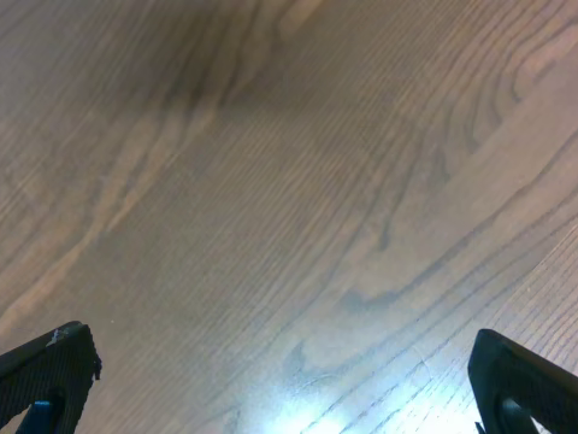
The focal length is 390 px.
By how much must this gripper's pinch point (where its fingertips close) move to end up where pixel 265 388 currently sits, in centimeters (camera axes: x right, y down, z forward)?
(-1.6, 10.7, 22.5)

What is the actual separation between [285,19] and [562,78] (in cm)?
23.5

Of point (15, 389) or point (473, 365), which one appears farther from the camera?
point (473, 365)

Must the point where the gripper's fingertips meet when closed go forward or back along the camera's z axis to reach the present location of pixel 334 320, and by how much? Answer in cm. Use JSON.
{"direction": "forward", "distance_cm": 22.6}

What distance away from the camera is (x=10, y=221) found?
334 mm

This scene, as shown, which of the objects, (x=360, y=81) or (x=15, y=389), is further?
(x=360, y=81)

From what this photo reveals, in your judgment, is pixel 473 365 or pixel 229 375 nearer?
pixel 473 365

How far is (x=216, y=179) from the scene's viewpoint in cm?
32.9

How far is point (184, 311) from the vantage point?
0.33 meters

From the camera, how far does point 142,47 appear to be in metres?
0.34

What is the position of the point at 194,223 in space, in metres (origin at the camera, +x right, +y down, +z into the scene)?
(-0.080, 0.006, 0.328)

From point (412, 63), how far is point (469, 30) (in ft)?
0.18

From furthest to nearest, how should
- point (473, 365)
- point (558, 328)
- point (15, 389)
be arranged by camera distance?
point (558, 328), point (473, 365), point (15, 389)

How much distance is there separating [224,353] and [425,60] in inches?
11.65

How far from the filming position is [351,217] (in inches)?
12.77

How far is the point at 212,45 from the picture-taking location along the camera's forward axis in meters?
0.34

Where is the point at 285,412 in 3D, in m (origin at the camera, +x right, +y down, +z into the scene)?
(-0.003, 0.160, 0.319)

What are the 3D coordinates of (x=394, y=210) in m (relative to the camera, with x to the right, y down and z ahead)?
(0.086, -0.005, 0.324)

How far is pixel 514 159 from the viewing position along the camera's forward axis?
323 mm

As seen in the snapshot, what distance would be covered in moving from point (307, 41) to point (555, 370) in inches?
12.46

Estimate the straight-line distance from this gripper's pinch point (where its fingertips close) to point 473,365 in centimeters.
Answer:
4.8

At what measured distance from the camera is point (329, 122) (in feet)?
1.08

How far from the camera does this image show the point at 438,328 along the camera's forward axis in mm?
319

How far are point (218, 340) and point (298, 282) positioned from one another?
0.08m

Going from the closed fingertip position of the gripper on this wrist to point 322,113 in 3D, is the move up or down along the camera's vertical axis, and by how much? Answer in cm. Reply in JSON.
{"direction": "up", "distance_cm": 12.1}

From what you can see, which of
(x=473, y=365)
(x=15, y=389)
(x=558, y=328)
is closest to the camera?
(x=15, y=389)

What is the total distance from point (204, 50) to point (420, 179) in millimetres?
215
